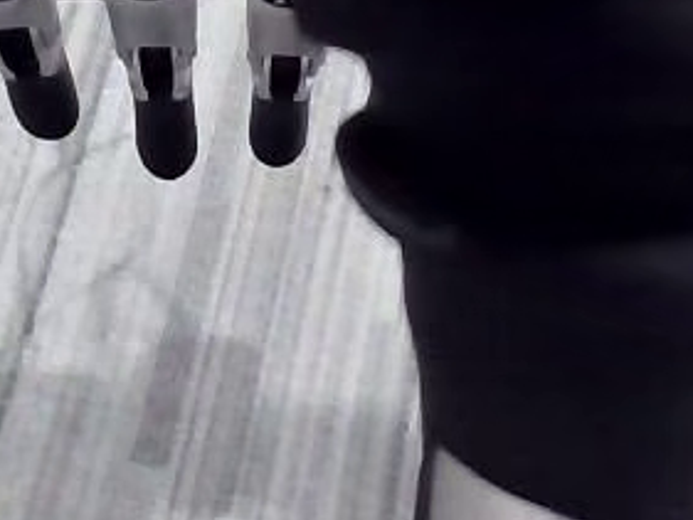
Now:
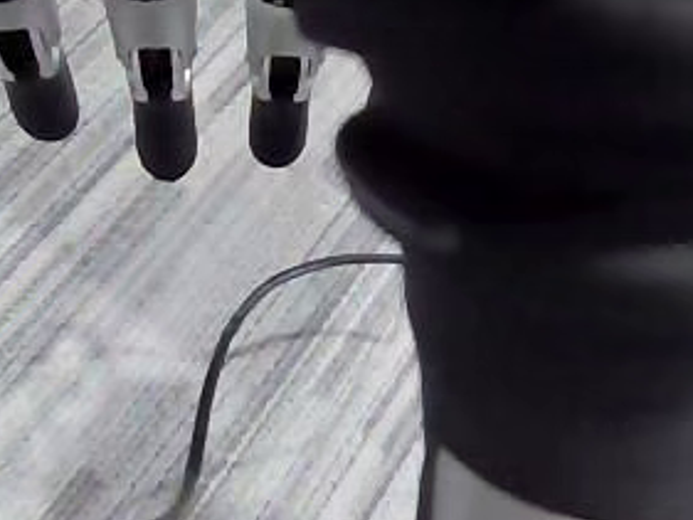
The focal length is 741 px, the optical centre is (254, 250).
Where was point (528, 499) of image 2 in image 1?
on the gripper
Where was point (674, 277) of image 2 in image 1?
on the gripper
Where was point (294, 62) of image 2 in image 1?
on the gripper
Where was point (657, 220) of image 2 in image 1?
on the gripper
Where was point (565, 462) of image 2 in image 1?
on the gripper
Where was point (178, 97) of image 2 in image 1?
on the gripper
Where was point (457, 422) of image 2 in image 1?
on the gripper
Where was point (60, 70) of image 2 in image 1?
on the gripper
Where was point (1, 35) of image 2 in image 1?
on the gripper
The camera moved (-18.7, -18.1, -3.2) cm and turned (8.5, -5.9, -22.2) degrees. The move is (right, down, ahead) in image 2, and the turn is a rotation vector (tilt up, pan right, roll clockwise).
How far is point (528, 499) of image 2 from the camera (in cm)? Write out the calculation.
In image 1: it moves with the camera, so can't triangulate
Estimated depth ~ 8.5 cm
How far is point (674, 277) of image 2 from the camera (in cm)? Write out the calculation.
In image 1: it moves with the camera, so can't triangulate
Estimated depth ~ 6.2 cm
